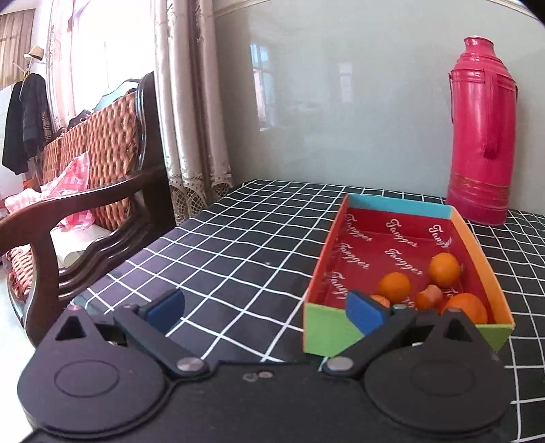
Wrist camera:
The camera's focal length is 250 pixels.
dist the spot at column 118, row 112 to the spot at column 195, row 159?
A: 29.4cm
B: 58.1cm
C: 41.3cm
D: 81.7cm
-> C: 41.3cm
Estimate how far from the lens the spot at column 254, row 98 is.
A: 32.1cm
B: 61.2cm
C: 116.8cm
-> B: 61.2cm
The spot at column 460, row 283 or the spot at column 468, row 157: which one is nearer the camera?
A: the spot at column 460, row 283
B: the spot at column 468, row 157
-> A: the spot at column 460, row 283
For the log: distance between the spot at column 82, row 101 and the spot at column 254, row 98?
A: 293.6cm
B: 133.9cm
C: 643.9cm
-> B: 133.9cm
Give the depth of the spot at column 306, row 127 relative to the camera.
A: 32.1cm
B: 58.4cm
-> B: 58.4cm
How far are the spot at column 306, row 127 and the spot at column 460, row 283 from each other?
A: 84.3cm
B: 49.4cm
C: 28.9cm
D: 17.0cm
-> B: 49.4cm
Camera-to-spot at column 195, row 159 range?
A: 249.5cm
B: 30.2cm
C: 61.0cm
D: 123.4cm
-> C: 61.0cm
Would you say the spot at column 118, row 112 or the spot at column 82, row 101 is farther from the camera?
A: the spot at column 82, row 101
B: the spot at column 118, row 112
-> A: the spot at column 82, row 101
